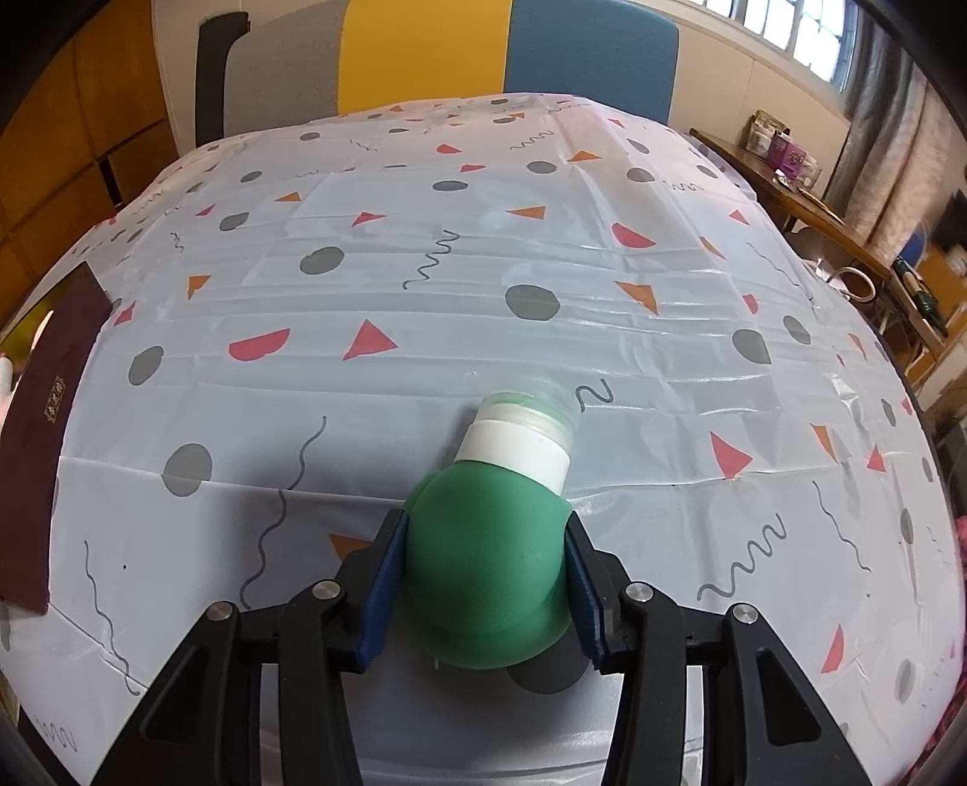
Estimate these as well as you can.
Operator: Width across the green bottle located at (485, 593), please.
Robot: 4.5 centimetres
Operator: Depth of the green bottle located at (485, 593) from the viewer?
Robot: 8.9 centimetres
